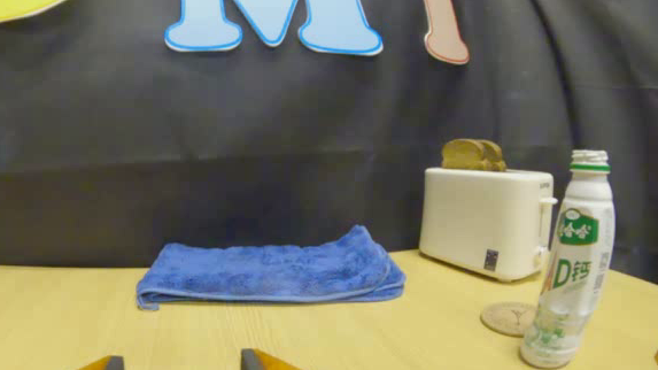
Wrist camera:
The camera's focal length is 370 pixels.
please estimate depth for the folded blue towel near (272,274)
Answer: Approximately 466 millimeters.
Is it more than 390 millimeters from the camera to the white toaster near (485,220)?
Answer: Yep.
Which is further off, the point at (307,38) or the point at (133,98)?
Answer: The point at (307,38).
